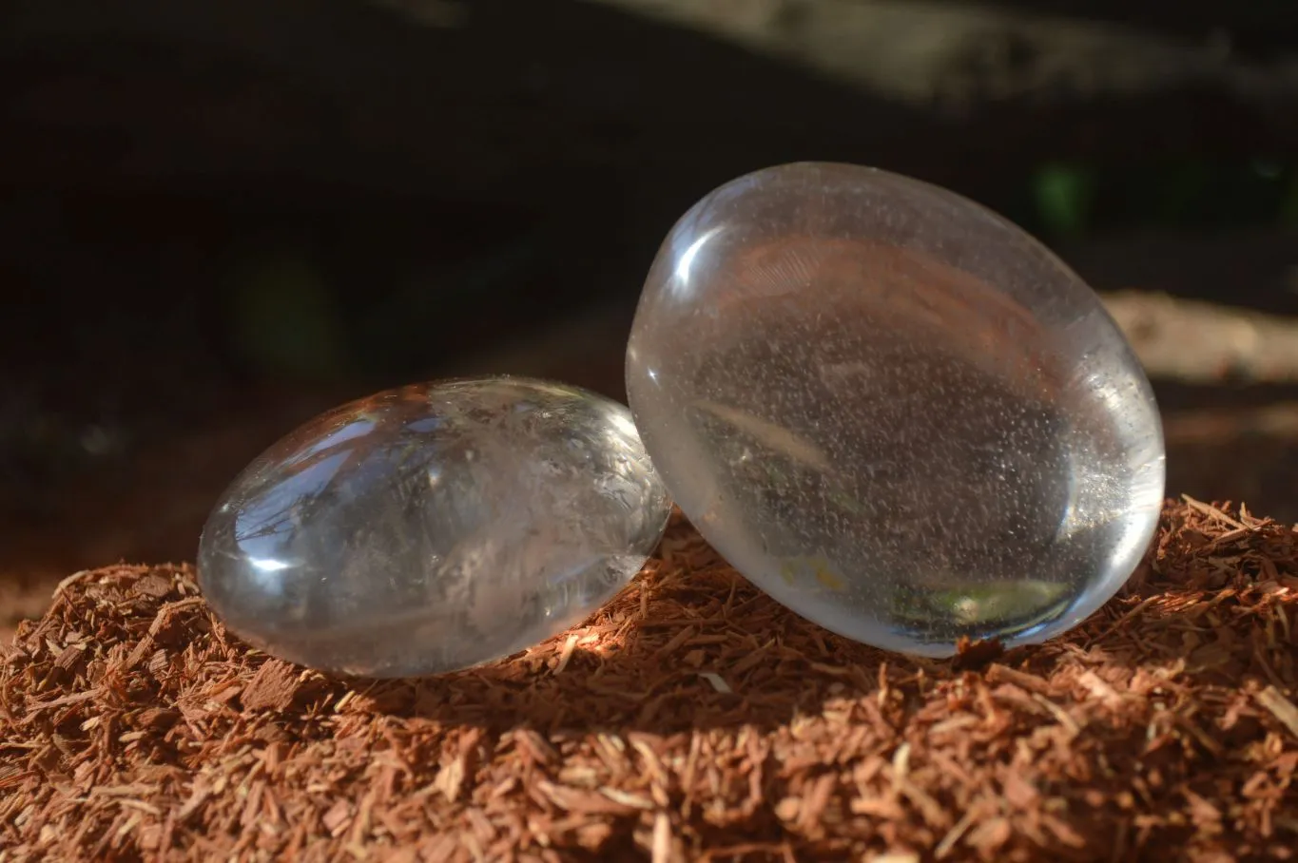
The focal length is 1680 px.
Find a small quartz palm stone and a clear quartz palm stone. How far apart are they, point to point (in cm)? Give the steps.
Small quartz palm stone: pixel (433, 526), depth ≈ 18.6 cm
Clear quartz palm stone: pixel (896, 409), depth ≈ 18.6 cm
Gap in the image plane ≈ 5.3 cm
Depth gap = 18.6 − 18.6 = 0.0 cm
Straight-line distance = √(gap in the image plane² + depth gap²) = √(5.3² + 0.0²) = 5.3 cm
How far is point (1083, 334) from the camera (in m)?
0.186
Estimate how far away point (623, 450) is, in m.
0.201
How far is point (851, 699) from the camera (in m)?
0.179
